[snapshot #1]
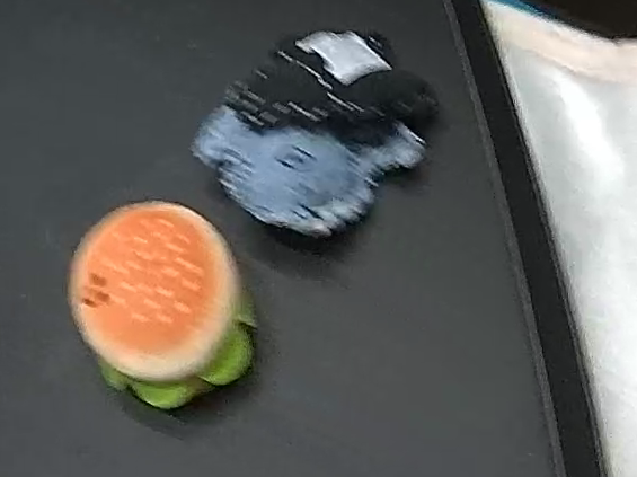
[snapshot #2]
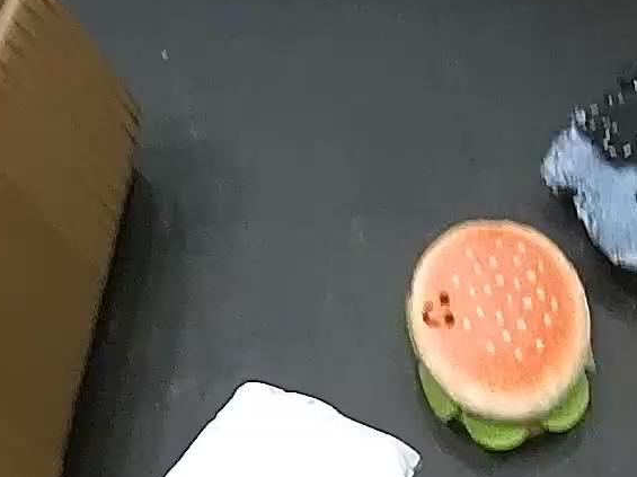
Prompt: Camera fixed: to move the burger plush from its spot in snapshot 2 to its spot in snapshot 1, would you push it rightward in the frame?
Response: no

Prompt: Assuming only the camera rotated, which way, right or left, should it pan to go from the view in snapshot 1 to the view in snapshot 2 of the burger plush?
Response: left

